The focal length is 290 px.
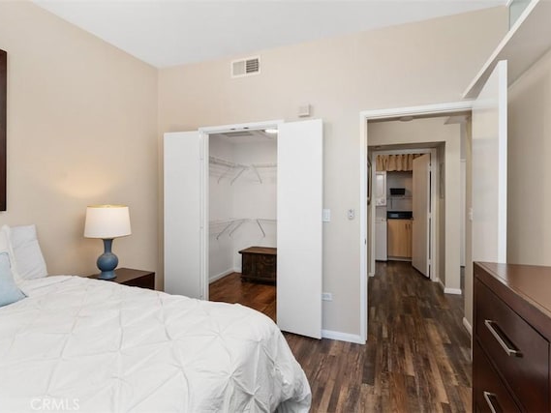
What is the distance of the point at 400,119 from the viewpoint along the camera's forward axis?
8.81 feet

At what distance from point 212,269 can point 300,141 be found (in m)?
2.74

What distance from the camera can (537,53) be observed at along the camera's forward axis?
1627mm

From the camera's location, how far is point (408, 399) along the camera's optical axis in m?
1.82

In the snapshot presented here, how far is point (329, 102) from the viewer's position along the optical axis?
2.70 metres

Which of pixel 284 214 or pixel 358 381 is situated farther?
pixel 284 214

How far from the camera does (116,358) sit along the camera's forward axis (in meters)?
1.04

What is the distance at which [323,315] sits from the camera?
8.96 feet

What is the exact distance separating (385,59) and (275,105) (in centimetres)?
109

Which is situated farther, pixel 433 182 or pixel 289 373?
pixel 433 182

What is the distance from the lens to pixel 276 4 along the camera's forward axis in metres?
2.25

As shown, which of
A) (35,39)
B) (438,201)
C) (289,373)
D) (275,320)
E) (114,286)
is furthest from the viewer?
(438,201)

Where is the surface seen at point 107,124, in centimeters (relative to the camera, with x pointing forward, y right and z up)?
(286, -165, 81)

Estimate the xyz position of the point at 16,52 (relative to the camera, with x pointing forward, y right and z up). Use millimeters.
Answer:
(2167, -1915, 1142)

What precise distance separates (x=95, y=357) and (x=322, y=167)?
2190 millimetres

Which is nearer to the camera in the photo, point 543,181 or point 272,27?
point 543,181

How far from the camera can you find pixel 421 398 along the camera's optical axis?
1832 millimetres

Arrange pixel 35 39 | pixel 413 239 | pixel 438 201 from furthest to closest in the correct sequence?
pixel 413 239 > pixel 438 201 > pixel 35 39

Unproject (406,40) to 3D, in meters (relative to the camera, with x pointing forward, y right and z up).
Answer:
(2.47, 1.14, 1.44)

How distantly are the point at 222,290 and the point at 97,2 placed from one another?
3.40 m

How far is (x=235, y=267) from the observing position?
512 cm

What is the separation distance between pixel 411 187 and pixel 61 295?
6.46m

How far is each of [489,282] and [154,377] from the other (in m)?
1.22
